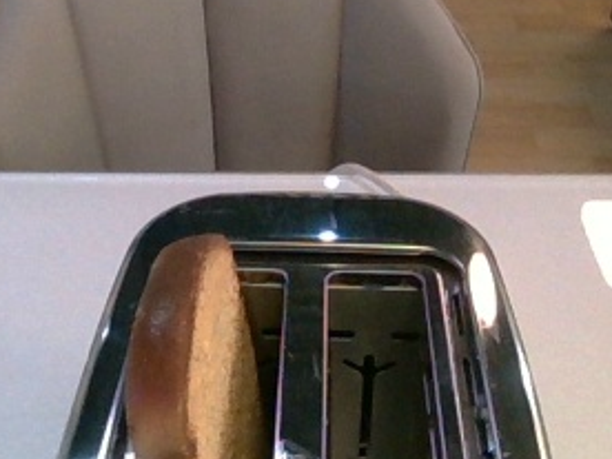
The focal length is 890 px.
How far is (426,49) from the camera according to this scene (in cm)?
84.6

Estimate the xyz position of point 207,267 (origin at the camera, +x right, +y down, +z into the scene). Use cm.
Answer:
(-3.2, 1.2, 28.4)

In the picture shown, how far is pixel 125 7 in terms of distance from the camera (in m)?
0.837

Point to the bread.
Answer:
(196, 426)

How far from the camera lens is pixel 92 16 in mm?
825

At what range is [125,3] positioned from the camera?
0.836 m

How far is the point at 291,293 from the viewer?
33.1 cm

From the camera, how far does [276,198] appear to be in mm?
371

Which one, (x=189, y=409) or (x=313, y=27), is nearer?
(x=189, y=409)

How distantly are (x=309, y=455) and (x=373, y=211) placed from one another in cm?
12.1

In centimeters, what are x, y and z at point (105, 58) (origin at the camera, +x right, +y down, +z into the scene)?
(-19.6, -16.7, 84.2)

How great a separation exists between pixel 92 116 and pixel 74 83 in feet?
0.131

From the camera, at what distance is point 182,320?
256 millimetres

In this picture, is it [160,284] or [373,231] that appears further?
[373,231]

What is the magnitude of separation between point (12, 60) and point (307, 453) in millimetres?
608

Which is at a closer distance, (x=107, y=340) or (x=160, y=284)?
(x=160, y=284)

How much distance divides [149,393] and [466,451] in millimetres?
102

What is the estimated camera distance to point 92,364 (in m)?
0.308
